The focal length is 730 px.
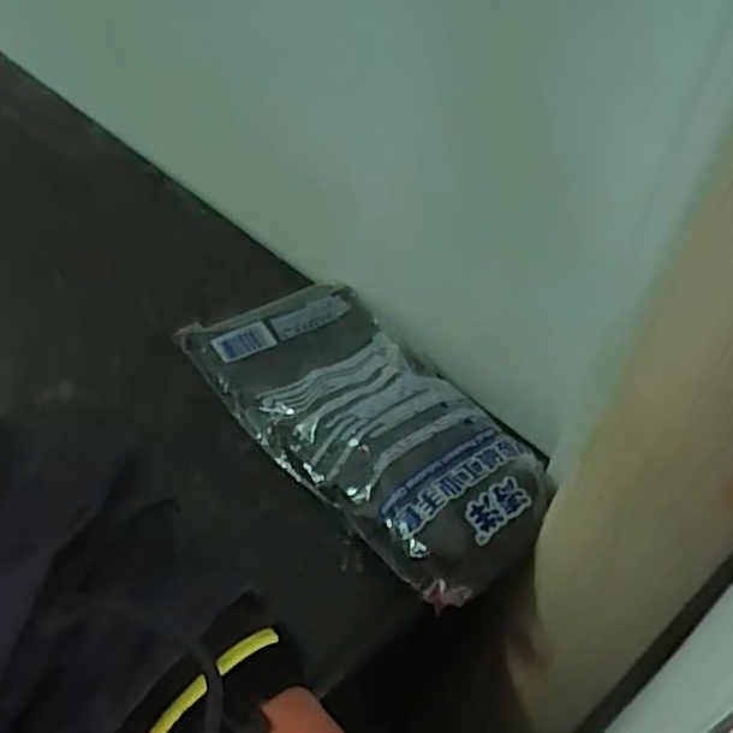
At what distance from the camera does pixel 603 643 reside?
1.514 ft

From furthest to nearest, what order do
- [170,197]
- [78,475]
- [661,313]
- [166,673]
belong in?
[170,197], [661,313], [78,475], [166,673]

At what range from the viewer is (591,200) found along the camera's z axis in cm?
72.3

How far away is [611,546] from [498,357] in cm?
46.4

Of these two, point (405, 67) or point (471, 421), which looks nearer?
point (405, 67)

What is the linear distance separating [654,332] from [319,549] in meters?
0.309

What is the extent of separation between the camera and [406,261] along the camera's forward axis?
2.452 feet

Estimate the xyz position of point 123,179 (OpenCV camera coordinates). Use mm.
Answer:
(-280, -215, 836)

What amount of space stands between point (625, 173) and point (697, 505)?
426 millimetres

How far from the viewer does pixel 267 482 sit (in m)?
0.582

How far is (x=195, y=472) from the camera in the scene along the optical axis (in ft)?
1.832

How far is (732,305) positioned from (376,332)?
0.401m

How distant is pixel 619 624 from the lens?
44.2 centimetres

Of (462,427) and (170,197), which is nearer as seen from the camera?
(462,427)

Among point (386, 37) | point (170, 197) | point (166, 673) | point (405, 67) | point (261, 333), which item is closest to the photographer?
point (166, 673)

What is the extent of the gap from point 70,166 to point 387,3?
0.671 m

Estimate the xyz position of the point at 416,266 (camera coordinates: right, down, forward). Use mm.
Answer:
(52, -105, 759)

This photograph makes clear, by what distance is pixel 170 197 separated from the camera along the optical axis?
0.804 metres

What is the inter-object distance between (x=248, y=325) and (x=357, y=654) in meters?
0.311

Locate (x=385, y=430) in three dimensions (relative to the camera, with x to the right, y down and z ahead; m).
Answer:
(0.014, 0.050, 0.565)

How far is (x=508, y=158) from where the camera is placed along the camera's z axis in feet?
2.062

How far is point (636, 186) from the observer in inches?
28.34

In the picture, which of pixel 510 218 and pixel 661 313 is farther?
pixel 510 218
